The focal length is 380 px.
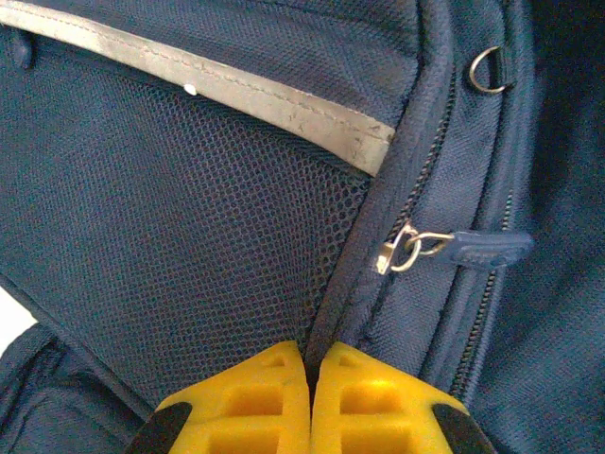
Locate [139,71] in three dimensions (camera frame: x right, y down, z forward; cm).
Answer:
(-5.5, -5.4, 12.7)

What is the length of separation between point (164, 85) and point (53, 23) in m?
0.051

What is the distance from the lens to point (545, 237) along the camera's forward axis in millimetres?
132

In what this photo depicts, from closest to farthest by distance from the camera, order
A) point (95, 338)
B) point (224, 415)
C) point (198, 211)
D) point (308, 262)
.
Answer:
point (224, 415) → point (308, 262) → point (198, 211) → point (95, 338)

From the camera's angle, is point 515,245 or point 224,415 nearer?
point 224,415

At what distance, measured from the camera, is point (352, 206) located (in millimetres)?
86

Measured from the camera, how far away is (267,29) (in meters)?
0.097

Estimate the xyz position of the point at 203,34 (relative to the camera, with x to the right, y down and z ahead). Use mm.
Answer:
(-27, -54, 104)

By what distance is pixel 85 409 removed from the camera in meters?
0.146

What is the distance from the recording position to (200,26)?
0.105 metres

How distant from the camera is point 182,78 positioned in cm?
10.6

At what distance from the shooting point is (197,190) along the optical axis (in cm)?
11.4

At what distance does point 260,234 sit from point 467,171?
6.8 cm

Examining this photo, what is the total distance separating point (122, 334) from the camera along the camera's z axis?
0.129m

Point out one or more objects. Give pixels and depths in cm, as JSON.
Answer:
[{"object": "backpack", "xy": [189, 218], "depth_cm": 11.6}, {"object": "grey reflective strip", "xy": [236, 95], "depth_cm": 9.8}]

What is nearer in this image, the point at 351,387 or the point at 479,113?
the point at 351,387

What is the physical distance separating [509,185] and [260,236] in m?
0.088

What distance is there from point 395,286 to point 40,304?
0.470ft
